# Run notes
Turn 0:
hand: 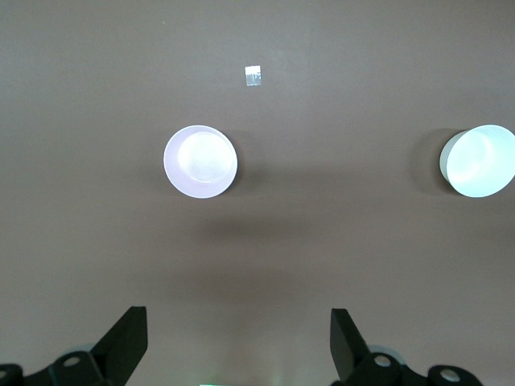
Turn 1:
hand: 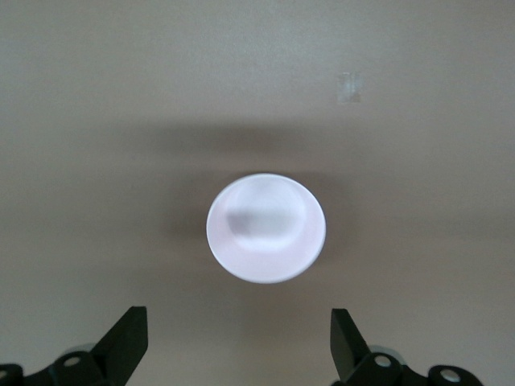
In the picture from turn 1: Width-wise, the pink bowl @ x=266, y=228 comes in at 126 millimeters.
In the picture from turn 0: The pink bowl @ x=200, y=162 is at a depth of 552 millimeters.
